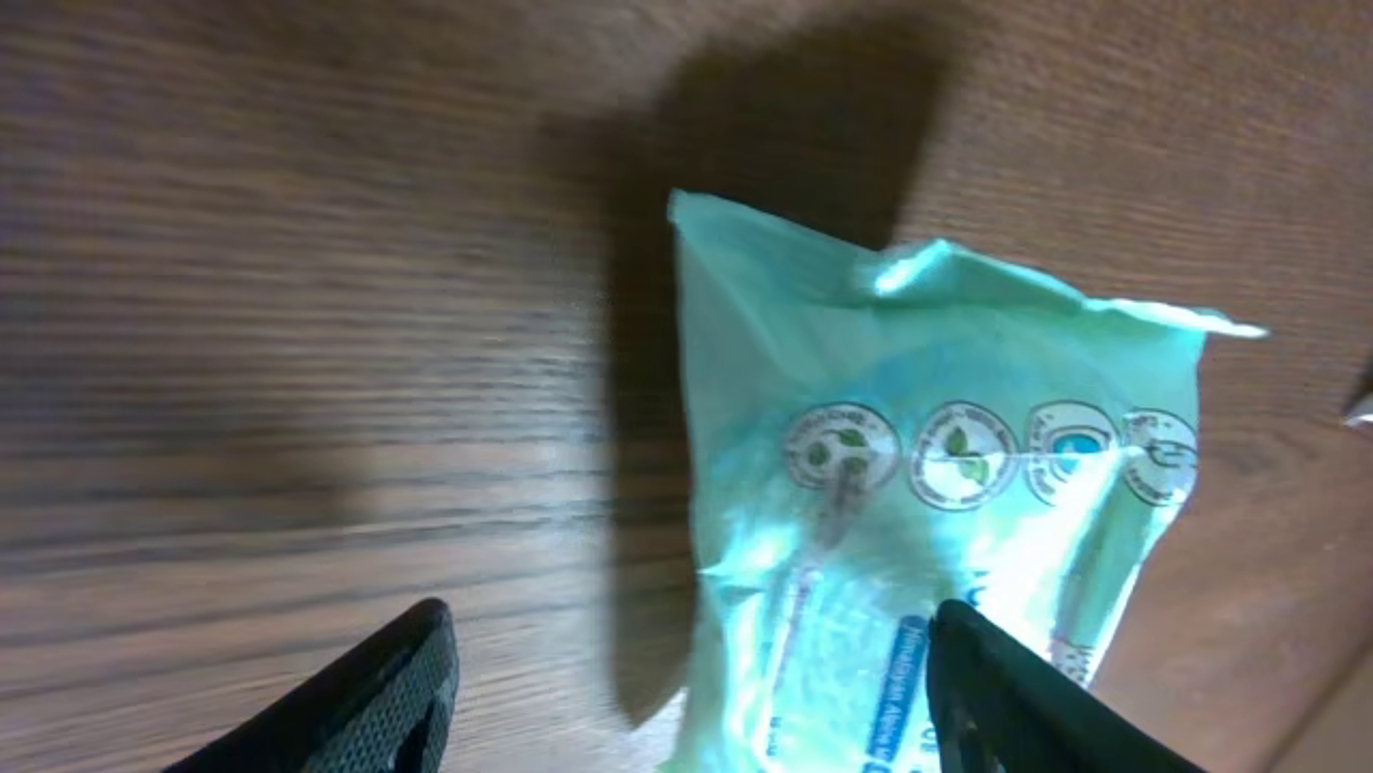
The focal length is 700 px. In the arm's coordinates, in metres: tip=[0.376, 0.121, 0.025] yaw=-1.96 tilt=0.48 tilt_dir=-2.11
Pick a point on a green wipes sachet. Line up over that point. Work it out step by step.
Green wipes sachet: pixel (940, 406)
Where the gripper would land: (595, 508)
Gap right in the image ≈ 0.038 m
Gap up in the image ≈ 0.028 m
Image right, in the arm's axes = (cos(yaw), sin(yaw)) = (cos(-1.96), sin(-1.96)) = (-0.379, -0.925)
Image up, in the arm's axes = (-sin(yaw), cos(yaw)) = (0.925, -0.379)
Move = gap right · image right + gap up · image up = 0.038 · (-0.379, -0.925) + 0.028 · (0.925, -0.379) = (0.011, -0.046) m
New position = tip + move = (0.376, 0.121) + (0.011, -0.046) = (0.387, 0.075) m
Length of the move = √(0.011² + (-0.046)²) = 0.047 m
Lined up before moving (within 0.02 m)? 0.047 ≥ 0.02, so no
